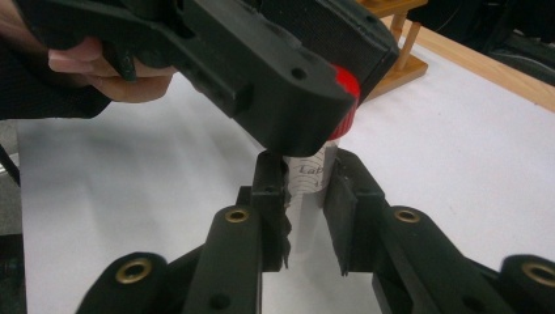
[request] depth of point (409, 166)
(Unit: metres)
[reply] 0.263 metres.
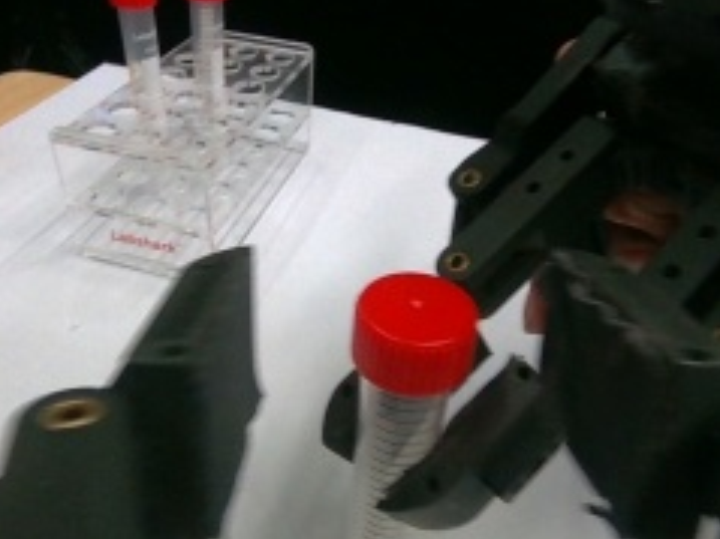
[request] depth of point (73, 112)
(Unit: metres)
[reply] 0.472 metres.
